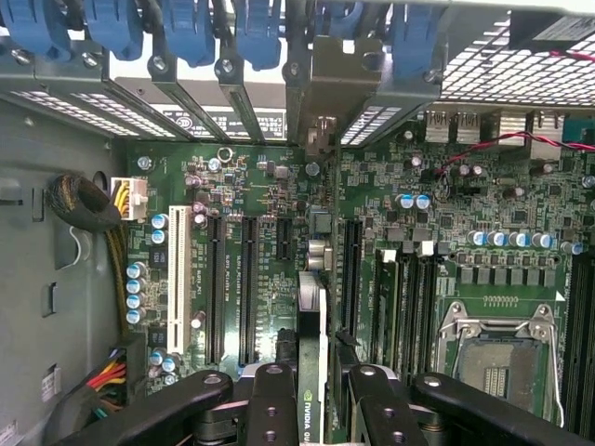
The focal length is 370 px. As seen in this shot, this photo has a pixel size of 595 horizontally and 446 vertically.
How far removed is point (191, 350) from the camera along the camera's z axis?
22.2cm

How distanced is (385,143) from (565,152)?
4.43 inches

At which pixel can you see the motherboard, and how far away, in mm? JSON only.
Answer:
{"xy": [446, 203], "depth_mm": 223}

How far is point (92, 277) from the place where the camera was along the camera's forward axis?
196 millimetres

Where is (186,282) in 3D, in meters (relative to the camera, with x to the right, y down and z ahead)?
(-0.065, 0.032, 0.216)

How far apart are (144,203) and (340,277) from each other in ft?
0.41

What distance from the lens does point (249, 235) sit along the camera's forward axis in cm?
22.1

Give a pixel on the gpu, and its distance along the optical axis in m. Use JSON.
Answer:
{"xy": [312, 372], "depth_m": 0.123}

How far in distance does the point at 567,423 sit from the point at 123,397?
27.2 cm

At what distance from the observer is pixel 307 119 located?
0.15 metres

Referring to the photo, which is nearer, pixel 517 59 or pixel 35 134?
pixel 517 59

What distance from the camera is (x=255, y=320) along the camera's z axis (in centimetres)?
22.4

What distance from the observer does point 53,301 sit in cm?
16.6

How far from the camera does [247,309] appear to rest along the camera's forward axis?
0.734ft

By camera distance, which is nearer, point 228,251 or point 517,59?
point 517,59

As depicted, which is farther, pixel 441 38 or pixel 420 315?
pixel 420 315

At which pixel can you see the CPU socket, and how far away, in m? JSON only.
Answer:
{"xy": [496, 357], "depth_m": 0.228}

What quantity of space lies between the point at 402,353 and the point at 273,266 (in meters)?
0.10

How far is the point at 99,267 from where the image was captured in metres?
0.20

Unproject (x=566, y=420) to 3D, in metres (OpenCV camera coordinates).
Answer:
(0.172, 0.123, 0.231)
